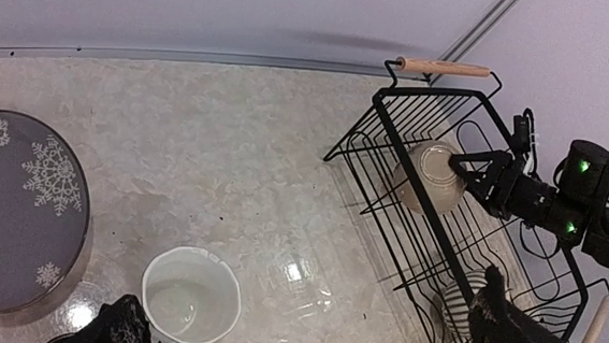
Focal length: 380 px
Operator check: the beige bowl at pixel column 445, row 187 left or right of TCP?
Right
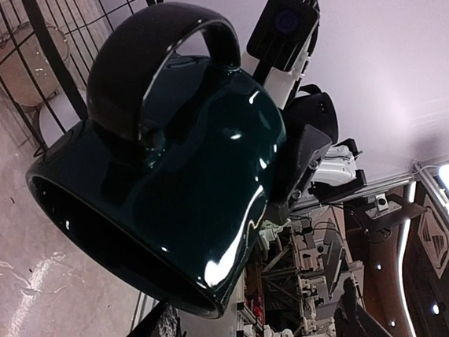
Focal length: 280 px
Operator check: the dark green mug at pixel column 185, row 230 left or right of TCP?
Left
